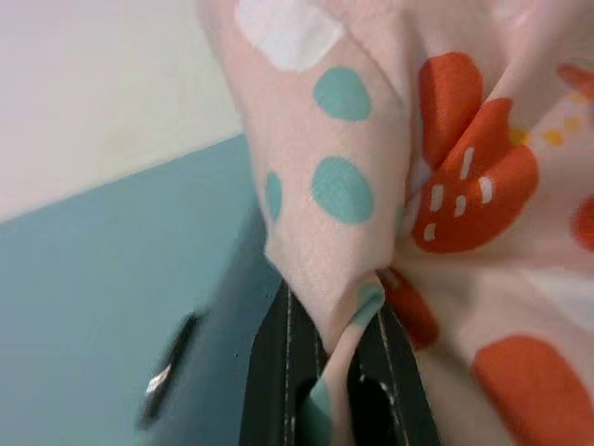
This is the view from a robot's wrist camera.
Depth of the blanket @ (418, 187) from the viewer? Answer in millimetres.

Roughly 93 mm

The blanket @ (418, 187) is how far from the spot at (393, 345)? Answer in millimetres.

Roughly 42 mm

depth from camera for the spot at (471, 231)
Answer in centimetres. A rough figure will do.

Roughly 9 cm

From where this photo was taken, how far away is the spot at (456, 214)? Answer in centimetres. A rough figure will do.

Roughly 9 cm

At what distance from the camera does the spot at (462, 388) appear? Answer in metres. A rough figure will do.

Roughly 0.08 m

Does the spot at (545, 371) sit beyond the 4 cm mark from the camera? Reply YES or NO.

YES

